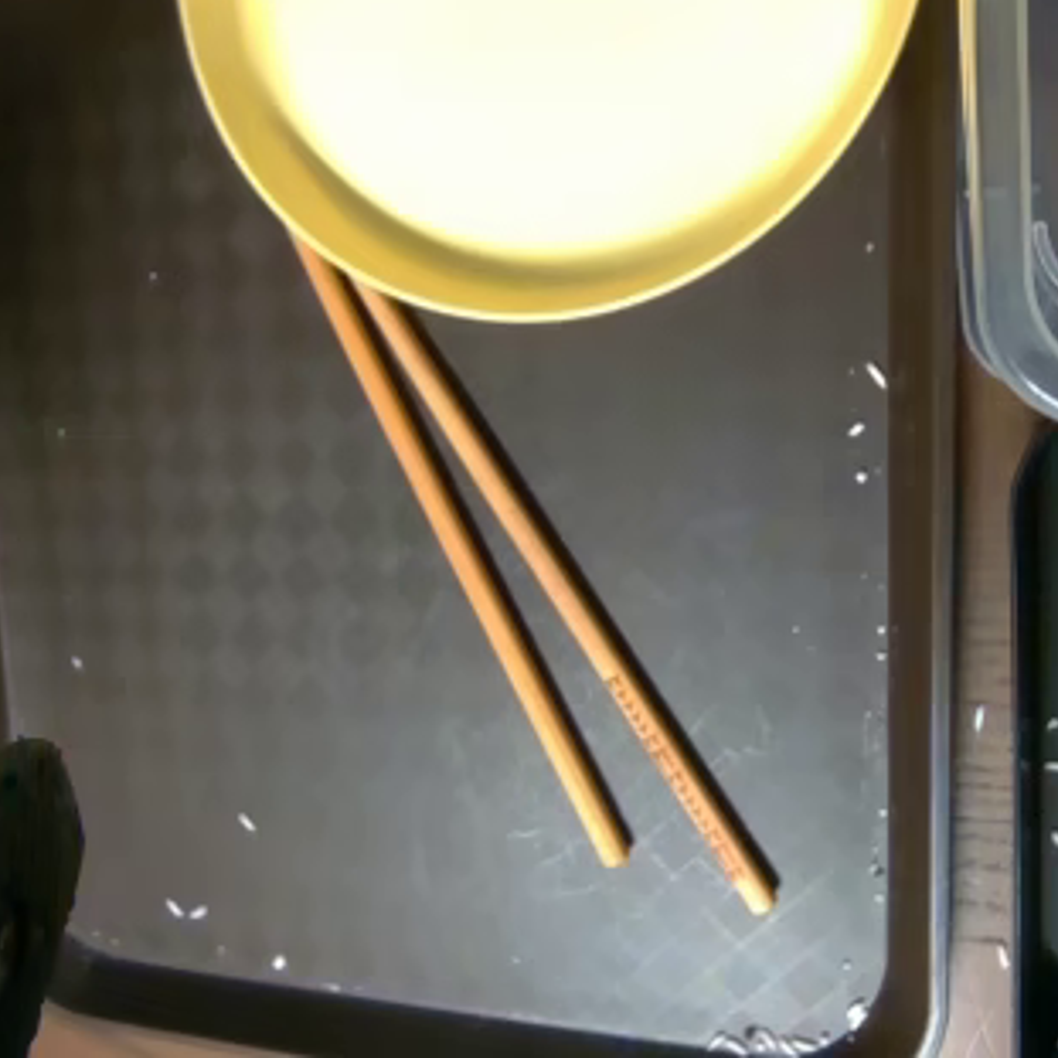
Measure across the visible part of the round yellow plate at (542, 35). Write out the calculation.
Real size ≈ 17.2 cm
Opposite edges: (199, 76), (886, 76)
Apparent size = 886 − 199 = 687 px
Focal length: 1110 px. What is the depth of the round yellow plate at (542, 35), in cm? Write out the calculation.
Depth = focal length × real size / apparent size = 1110 × 17.2 / 687 = 27.8 cm
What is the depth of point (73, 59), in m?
0.315
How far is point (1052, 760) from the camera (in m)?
0.268
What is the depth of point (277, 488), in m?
0.315
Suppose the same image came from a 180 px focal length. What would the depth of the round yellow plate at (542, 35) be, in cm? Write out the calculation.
Depth = focal length × real size / apparent size = 180 × 17.2 / 687 = 4.5 cm
